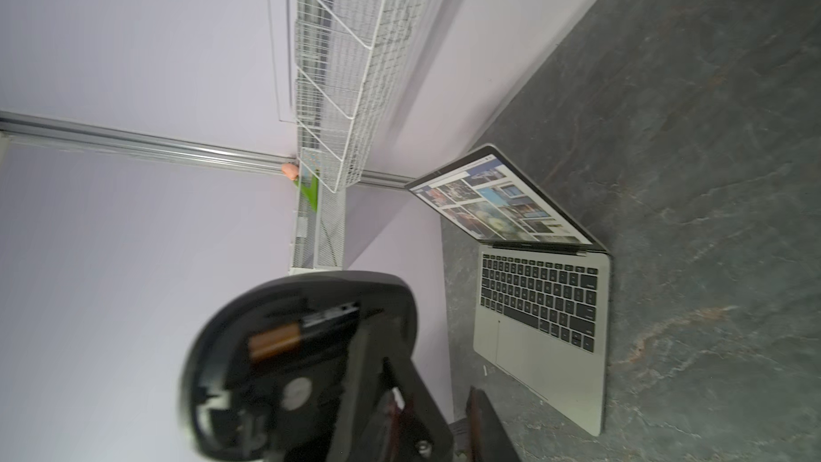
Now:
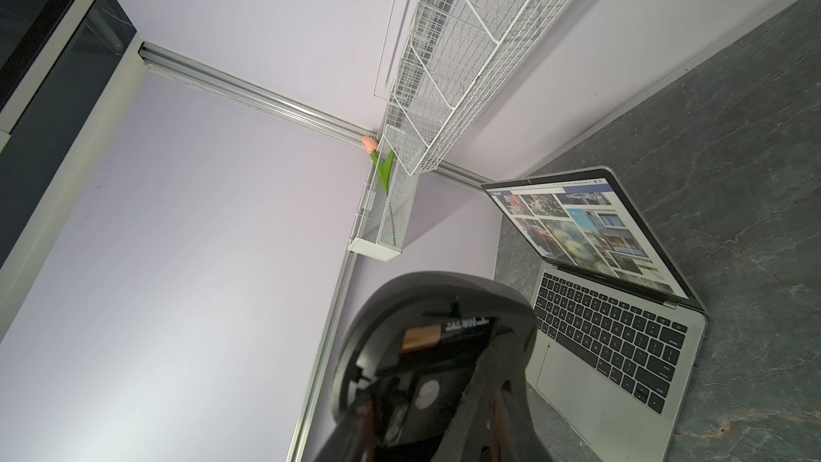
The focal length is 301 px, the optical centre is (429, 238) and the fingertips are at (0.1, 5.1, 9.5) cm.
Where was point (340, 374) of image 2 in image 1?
[186, 400]
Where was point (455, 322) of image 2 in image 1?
[314, 317]
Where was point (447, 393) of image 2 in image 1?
[325, 387]
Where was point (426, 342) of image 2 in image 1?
[283, 344]
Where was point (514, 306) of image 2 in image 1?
[378, 287]
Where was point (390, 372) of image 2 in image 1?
[244, 382]
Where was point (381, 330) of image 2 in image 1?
[221, 344]
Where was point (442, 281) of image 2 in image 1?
[288, 281]
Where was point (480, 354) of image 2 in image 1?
[350, 340]
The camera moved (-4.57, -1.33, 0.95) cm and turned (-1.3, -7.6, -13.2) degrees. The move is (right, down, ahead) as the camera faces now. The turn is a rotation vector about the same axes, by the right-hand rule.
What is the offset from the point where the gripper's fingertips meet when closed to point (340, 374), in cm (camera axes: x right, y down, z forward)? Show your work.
Match in image 1: (186, 400)
Lens distortion: small
Without the rotation = (186, 400) rotated by (1.3, 7.6, 13.2) degrees = (222, 328)
Shift in x = 222 - 340 = -118 px
Pixels from centre = 222 - 429 = -207 px
Depth = (focal length × move right - pixels from centre × move ahead) / shift = (301 × (-4.57) - (-207) × 0.95) / (-118) = (-1375.57 - (-196.65)) / (-118) = -1178.92 / (-118) = 10.0 cm
Right of the camera ≈ -3.0 cm
Down from the camera ≈ 4.2 cm
Offset = (right, down, depth) - fingertips = (-3.0, 4.2, 10.0) - (0.1, 5.1, 9.5) = (-3.1, -0.9, 0.5) cm
Would closing now pinch that exact spot? maybe
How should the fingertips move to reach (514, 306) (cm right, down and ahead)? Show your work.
Match in image 1: (378, 287)
Lens distortion: small
Without the rotation = (378, 287) rotated by (1.3, 7.6, 13.2) degrees = (409, 271)
Shift in x = 409 - 514 = -105 px
Pixels from centre = 409 - 429 = -20 px
Depth = (focal length × move right - pixels from centre × move ahead) / shift = (301 × (-4.57) - (-20) × 0.95) / (-105) = (-1375.57 - (-19)) / (-105) = -1356.57 / (-105) = 12.9 cm
Right of the camera ≈ 3.7 cm
Down from the camera ≈ 2.7 cm
Offset = (right, down, depth) - fingertips = (3.7, 2.7, 12.9) - (0.1, 5.1, 9.5) = (3.6, -2.4, 3.4) cm
Would closing now pinch that exact spot? no
